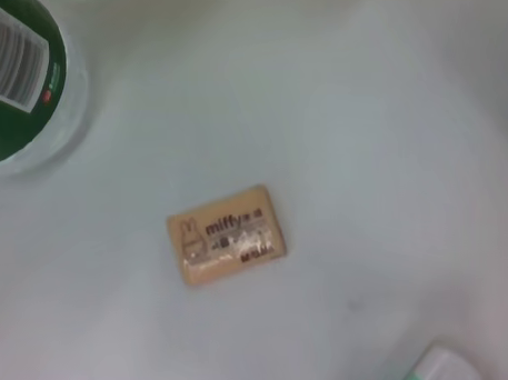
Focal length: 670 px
### Quick check: the tan eraser wider than 4 cm?
1. No
2. Yes
1

### Longest side of the tan eraser — how long?
1. 5.6 cm
2. 3.2 cm
3. 9.9 cm
2

